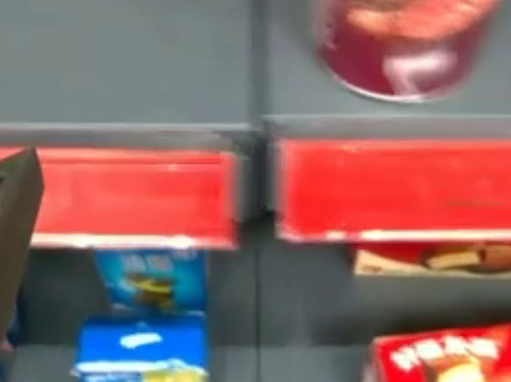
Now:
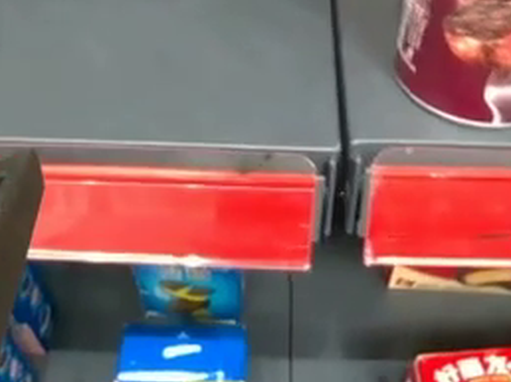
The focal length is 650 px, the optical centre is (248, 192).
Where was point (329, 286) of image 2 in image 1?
[296, 274]
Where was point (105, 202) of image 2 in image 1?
hidden
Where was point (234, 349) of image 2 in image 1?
[194, 337]
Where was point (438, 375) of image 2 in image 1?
[396, 356]
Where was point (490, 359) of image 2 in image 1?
[446, 339]
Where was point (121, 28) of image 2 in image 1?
[48, 15]
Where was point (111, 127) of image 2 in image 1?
[32, 111]
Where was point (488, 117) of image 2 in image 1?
[402, 91]
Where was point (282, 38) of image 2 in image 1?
[206, 21]
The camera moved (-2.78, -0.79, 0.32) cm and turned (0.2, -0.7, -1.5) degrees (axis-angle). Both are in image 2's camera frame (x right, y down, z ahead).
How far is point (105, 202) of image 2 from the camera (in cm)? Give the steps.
In image 1: hidden, so can't triangulate
Estimated depth ~ 24.7 cm
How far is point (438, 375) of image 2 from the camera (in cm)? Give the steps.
In image 1: (396, 356)
Lens distortion: small
Without the rotation = (396, 356) rotated by (-0.2, 0.7, 1.5) degrees = (400, 363)
Shift in x = 400 - 438 = -38 px
Pixels from centre = 400 - 248 = 152 px
Depth = (focal length * move right - pixels from centre * move ahead) / shift = (650 * (-2.78) - 152 * 0.32) / (-38) = (-1807 - 48.64) / (-38) = -1855.64 / (-38) = 48.8 cm
